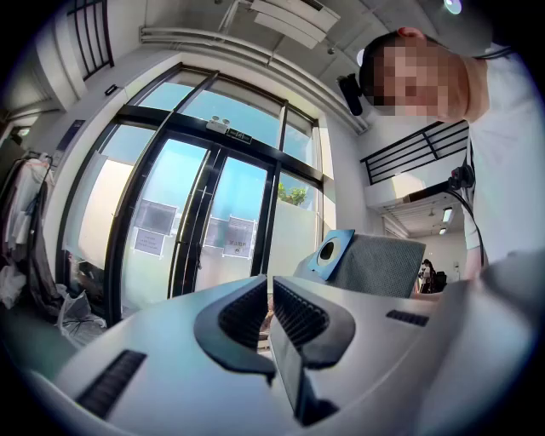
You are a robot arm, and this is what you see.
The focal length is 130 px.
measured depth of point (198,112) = 1.415 m
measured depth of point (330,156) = 2.039 m
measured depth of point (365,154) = 2.679 m
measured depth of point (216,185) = 1.339 m
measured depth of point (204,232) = 1.207 m
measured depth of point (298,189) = 1.893 m
